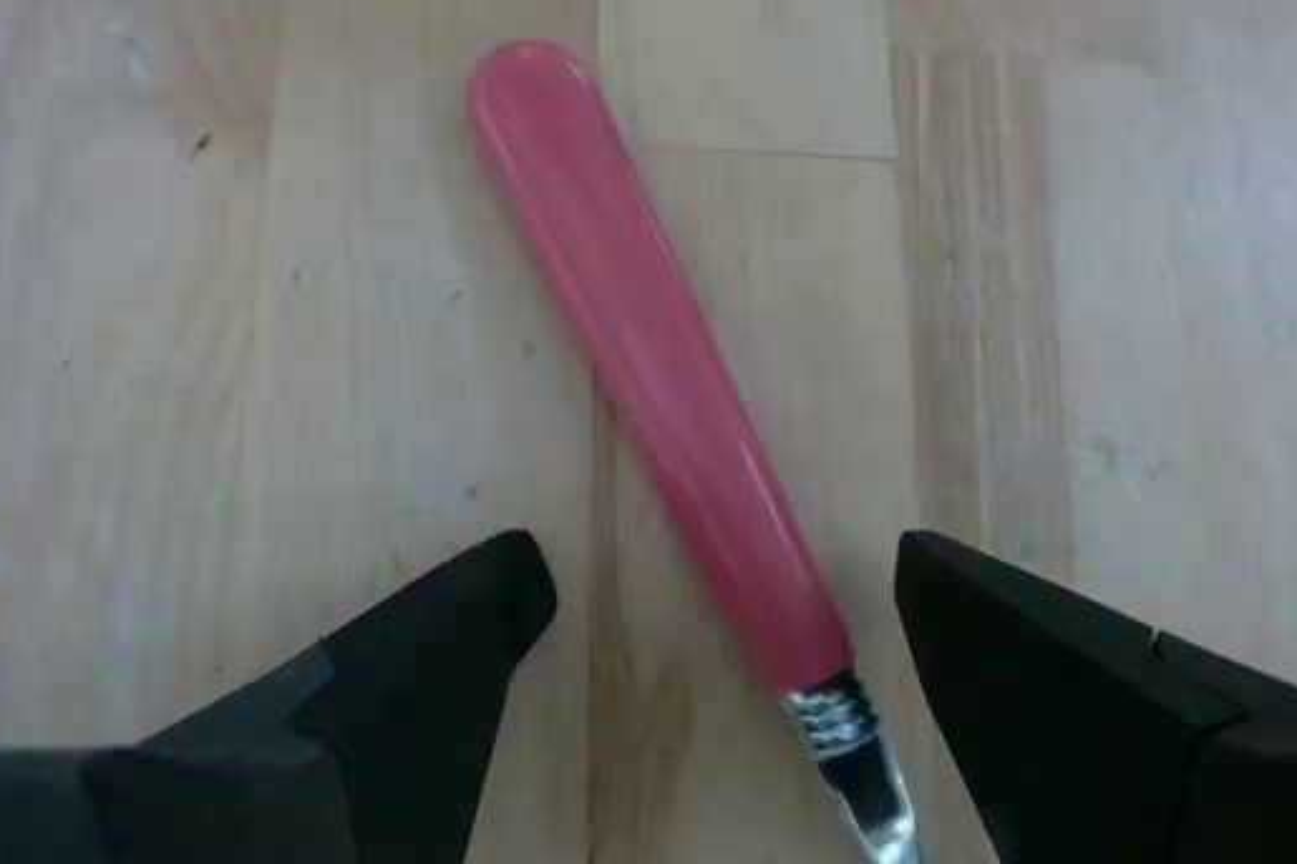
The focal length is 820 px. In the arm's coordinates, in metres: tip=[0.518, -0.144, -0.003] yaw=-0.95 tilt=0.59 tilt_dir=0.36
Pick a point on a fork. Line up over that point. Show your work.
Fork: at (663, 379)
Where the gripper would land: (699, 560)
Error right in the image ≈ -0.006 m
Error up in the image ≈ 0.022 m
Image right, in the arm's axes = (cos(yaw), sin(yaw)) = (cos(-0.95), sin(-0.95)) = (0.582, -0.813)
Image up, in the arm's axes = (-sin(yaw), cos(yaw)) = (0.813, 0.582)
Move = error right × image right + error up × image up = -0.006 × (0.582, -0.813) + 0.022 × (0.813, 0.582) = (0.014, 0.018) m
Target = tip + move = (0.518, -0.144) + (0.014, 0.018) = (0.532, -0.126) m
Length of the move = √(0.014² + 0.018²) = 0.023 m
Already lined up (within 0.02 m)? 0.023 ≥ 0.02, so no
